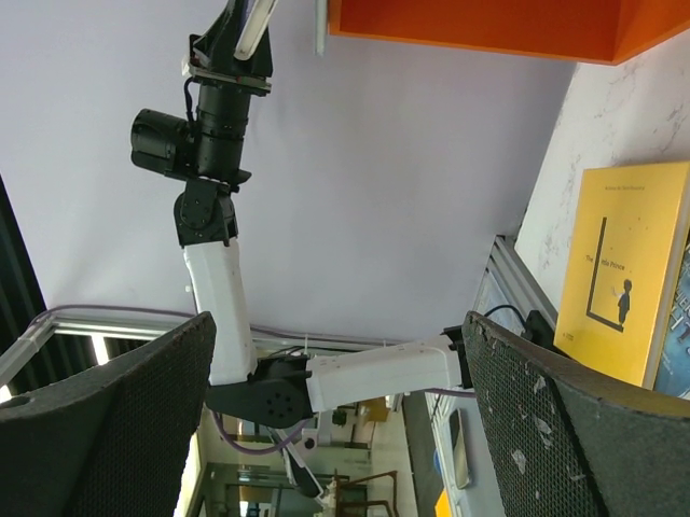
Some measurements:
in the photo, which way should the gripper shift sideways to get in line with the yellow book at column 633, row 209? right
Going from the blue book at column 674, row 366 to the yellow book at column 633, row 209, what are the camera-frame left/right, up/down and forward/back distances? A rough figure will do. left by 0 centimetres, up by 14 centimetres and forward by 4 centimetres
